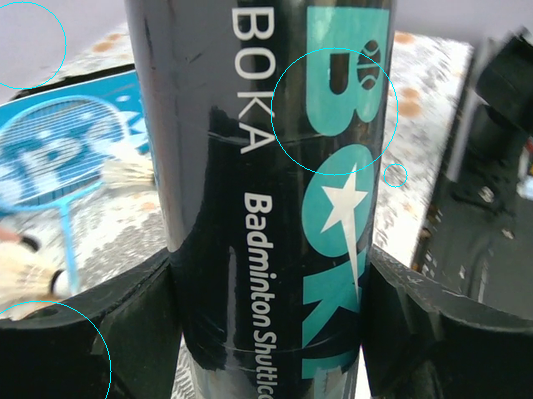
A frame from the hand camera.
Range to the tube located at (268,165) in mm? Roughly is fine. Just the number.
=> 73
